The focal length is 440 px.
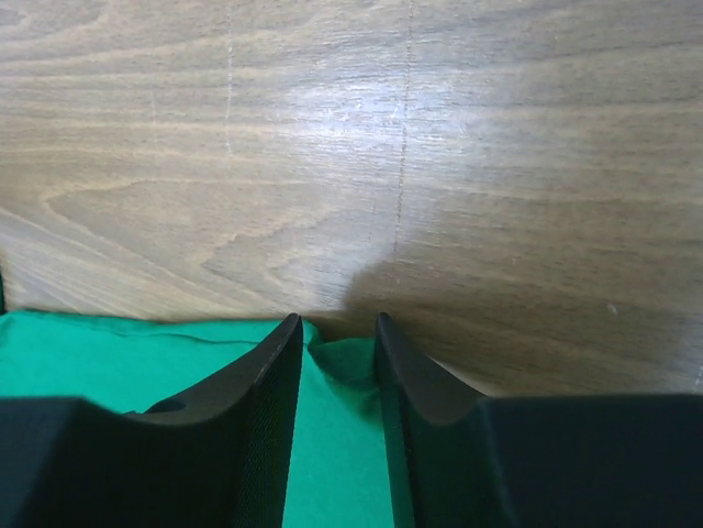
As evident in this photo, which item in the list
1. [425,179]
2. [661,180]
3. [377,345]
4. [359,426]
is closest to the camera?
[661,180]

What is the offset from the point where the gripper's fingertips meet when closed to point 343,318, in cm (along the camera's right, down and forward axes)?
(0.1, 0.0, 1.3)

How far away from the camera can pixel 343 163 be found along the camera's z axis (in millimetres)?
142

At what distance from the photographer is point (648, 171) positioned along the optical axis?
10.0 cm

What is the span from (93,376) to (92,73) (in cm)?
18.9

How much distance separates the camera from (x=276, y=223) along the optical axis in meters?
0.165

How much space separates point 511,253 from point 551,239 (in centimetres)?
1.1

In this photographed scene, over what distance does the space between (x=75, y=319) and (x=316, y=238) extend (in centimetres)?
20.4

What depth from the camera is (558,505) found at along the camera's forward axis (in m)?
0.029

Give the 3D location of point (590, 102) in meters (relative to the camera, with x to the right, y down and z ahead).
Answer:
(0.056, -0.039, 0.102)

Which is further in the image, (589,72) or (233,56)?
(233,56)

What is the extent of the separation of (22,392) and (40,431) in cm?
42.1

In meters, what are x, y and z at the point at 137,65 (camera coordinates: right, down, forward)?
(-0.090, -0.084, 0.179)

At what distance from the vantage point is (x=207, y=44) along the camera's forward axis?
157 mm

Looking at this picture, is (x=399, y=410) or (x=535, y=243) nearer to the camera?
(x=399, y=410)

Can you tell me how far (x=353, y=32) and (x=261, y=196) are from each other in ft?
0.217

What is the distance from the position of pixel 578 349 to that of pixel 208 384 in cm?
9.8

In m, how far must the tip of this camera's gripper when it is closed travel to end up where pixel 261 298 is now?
0.046

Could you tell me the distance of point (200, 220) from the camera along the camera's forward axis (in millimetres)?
187

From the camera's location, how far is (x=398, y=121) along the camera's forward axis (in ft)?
0.421

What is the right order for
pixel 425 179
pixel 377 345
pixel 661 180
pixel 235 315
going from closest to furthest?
pixel 661 180 < pixel 425 179 < pixel 377 345 < pixel 235 315

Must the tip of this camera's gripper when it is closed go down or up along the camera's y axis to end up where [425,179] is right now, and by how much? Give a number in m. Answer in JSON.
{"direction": "up", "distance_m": 0.045}

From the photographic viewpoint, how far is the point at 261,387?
89mm

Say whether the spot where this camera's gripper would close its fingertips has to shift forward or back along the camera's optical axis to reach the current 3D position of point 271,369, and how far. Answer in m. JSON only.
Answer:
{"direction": "back", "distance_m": 0.051}

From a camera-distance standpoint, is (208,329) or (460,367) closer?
(460,367)

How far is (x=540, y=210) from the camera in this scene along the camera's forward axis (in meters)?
0.115

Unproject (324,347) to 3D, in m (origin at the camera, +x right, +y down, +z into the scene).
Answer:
(-0.011, 0.030, 0.163)
